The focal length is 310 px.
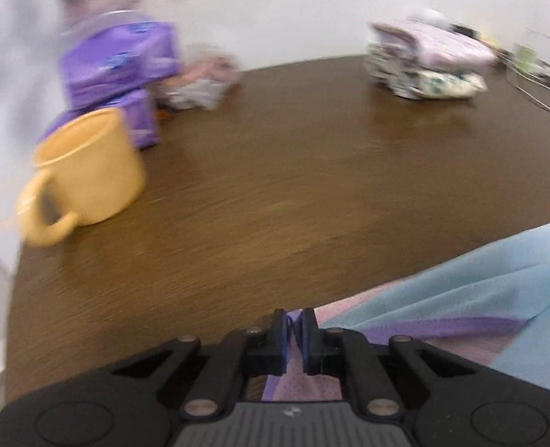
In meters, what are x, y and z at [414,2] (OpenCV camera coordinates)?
(0.348, -0.586, 0.592)

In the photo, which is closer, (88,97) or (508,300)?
(508,300)

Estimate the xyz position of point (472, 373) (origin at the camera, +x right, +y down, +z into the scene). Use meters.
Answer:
(0.053, 0.040, 0.064)

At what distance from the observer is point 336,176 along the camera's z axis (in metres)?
0.301

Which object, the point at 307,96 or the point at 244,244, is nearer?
the point at 244,244

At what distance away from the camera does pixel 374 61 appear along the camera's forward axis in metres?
0.418

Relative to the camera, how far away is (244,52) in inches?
21.64

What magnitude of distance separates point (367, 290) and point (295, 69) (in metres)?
0.561

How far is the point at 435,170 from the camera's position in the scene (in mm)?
310

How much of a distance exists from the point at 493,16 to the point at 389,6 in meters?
0.515

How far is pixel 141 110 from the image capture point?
1.039 feet

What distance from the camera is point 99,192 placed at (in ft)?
0.828

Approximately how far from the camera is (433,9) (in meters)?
0.619

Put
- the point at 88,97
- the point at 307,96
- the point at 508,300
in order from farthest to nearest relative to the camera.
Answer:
the point at 307,96, the point at 88,97, the point at 508,300

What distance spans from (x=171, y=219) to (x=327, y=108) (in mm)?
294

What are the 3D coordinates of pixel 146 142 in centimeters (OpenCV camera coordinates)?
(-15.9, -10.1, 35.0)

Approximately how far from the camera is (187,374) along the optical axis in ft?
0.256

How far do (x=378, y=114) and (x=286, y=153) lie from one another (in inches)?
7.21

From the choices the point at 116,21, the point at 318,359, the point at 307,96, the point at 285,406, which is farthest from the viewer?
the point at 307,96

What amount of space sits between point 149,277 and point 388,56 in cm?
41.6

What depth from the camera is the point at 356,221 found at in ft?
0.827

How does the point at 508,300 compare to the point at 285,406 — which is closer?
the point at 285,406

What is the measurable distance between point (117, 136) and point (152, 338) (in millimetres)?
179
